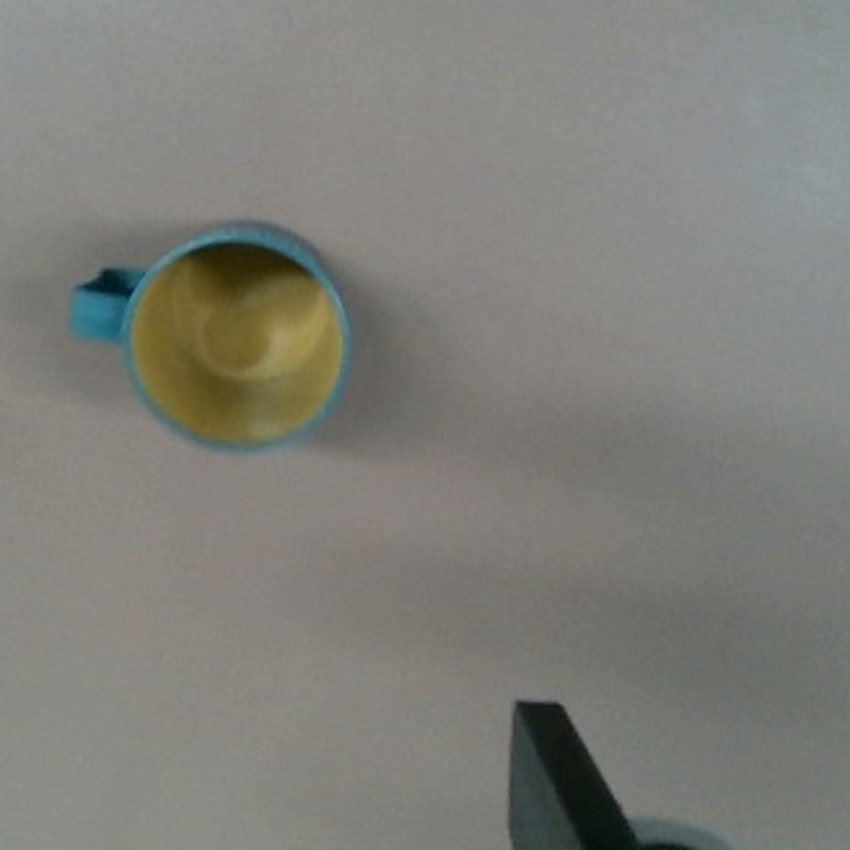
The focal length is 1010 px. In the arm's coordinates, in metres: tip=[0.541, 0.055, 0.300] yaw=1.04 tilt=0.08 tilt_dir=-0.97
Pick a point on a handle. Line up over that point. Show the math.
Handle: pixel (104, 299)
Spot straight below the gripper: (284, 362)
Error right in the image ~ -0.065 m
Error up in the image ~ 0.041 m
Image right, in the arm's axes = (cos(yaw), sin(yaw)) = (cos(1.04), sin(1.04)) = (0.506, 0.862)
Image up, in the arm's axes = (-sin(yaw), cos(yaw)) = (-0.862, 0.506)
Move = error right * image right + error up * image up = -0.065 * (0.506, 0.862) + 0.041 * (-0.862, 0.506) = (-0.068, -0.035) m
New position = tip + move = (0.541, 0.055) + (-0.068, -0.035) = (0.473, 0.020) m
Distance to move = sqrt((-0.068)**2 + (-0.035)**2) = 0.076 m
Lined up already (within 0.02 m)? 0.076 >= 0.02, so no
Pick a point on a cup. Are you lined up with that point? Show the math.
Cup: pixel (237, 338)
Spot straight below the gripper: (284, 362)
Error right in the image ~ -0.022 m
Error up in the image ~ 0.012 m
Image right, in the arm's axes = (cos(yaw), sin(yaw)) = (cos(1.04), sin(1.04)) = (0.506, 0.862)
Image up, in the arm's axes = (-sin(yaw), cos(yaw)) = (-0.862, 0.506)
Move = error right * image right + error up * image up = -0.022 * (0.506, 0.862) + 0.012 * (-0.862, 0.506) = (-0.021, -0.013) m
New position = tip + move = (0.541, 0.055) + (-0.021, -0.013) = (0.520, 0.042) m
Distance to move = sqrt((-0.021)**2 + (-0.013)**2) = 0.025 m
Lined up (within 0.02 m)? 0.025 >= 0.02, so no
